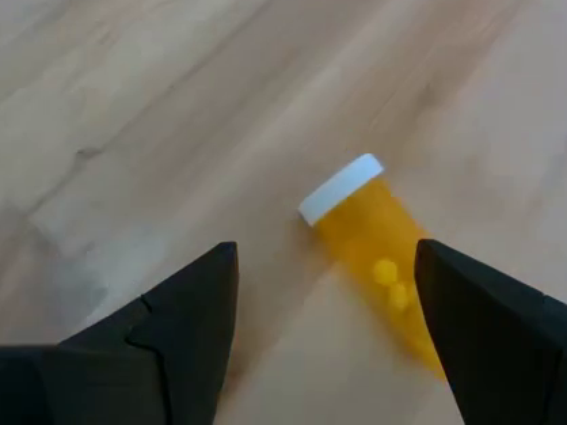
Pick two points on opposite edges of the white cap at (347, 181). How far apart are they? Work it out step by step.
Actual size: about 2.9 cm
Endpoints: (303, 215), (376, 159)
Size in pixels = sqrt((376 - 303)^2 + (215 - 159)^2) = 92 px
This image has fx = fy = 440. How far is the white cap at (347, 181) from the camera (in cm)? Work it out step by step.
Depth = focal length * actual size / size in pixels = 440 * 2.9 / 92 = 13.9 cm
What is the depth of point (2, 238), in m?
0.119
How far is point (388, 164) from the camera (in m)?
0.149
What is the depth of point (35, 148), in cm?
12.9
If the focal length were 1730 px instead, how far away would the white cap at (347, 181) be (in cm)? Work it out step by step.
Depth = focal length * actual size / size in pixels = 1730 * 2.9 / 92 = 54.5 cm
